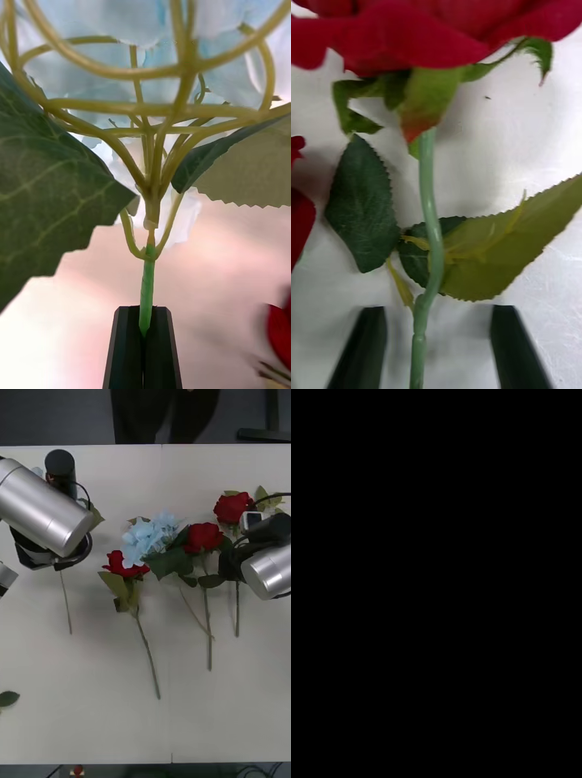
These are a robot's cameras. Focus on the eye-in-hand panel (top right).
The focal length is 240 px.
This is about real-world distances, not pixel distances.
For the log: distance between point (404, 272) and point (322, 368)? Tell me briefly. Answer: Best guess: 0.057m.
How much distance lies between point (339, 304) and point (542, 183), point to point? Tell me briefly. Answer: It's about 0.103m.
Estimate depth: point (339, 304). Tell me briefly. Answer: That's 0.105m.
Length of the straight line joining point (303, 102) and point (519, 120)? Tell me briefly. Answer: Around 0.095m, point to point.
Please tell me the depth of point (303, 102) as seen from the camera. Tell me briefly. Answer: Estimated at 0.105m.
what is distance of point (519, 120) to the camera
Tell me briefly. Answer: It's 0.102m away.
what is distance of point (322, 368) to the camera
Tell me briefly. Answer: It's 0.105m away.
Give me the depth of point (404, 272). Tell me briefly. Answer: Estimated at 0.103m.
